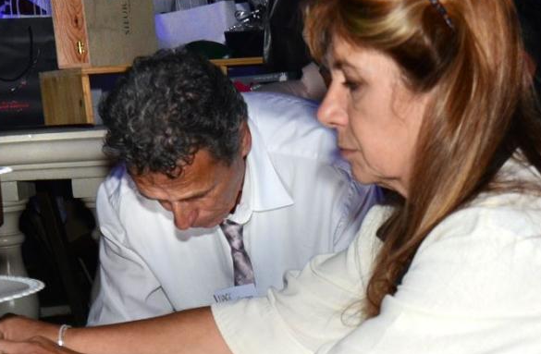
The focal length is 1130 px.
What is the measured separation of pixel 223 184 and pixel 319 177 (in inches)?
16.4

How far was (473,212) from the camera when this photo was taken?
1081mm

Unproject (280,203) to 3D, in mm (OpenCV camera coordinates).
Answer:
(21, 54, 2286)

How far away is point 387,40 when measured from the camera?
1.13m

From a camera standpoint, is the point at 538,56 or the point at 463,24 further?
the point at 538,56

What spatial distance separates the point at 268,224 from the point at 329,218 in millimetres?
153

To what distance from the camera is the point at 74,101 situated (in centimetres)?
296

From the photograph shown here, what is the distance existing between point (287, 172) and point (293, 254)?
17cm

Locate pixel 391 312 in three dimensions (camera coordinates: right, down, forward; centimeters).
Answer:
(12, 13, 108)

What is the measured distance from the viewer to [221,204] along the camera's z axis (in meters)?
2.04

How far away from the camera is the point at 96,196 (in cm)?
254

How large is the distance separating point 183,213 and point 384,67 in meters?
0.90

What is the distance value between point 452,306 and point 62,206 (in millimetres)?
3579

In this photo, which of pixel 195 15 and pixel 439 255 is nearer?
pixel 439 255

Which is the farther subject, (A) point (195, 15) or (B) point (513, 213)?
(A) point (195, 15)

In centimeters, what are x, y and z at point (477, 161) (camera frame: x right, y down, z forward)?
(21, -2, 112)

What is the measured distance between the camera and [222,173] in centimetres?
198

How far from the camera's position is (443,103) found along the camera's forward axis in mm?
1130

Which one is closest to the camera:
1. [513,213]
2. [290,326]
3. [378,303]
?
[513,213]

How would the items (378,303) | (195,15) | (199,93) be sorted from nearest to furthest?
(378,303)
(199,93)
(195,15)

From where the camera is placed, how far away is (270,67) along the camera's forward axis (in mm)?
3170

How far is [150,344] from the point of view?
165 cm

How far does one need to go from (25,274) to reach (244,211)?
109 centimetres
